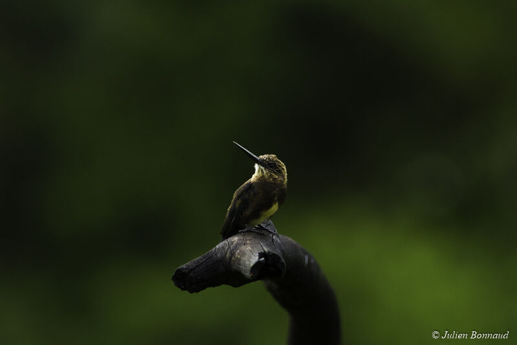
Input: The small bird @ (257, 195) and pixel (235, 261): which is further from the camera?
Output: The more distant is the small bird @ (257, 195).
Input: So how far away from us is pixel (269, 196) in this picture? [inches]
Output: Around 35.0 in.
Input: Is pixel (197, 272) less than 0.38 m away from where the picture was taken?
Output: no
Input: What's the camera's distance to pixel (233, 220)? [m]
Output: Somewhere near 0.895 m.
